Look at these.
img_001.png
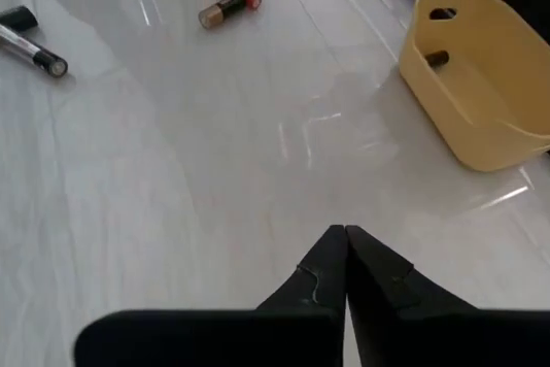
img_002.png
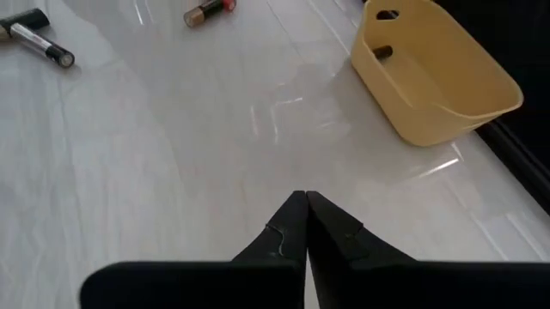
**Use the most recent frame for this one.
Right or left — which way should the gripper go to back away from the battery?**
right

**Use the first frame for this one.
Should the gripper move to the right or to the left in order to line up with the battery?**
left

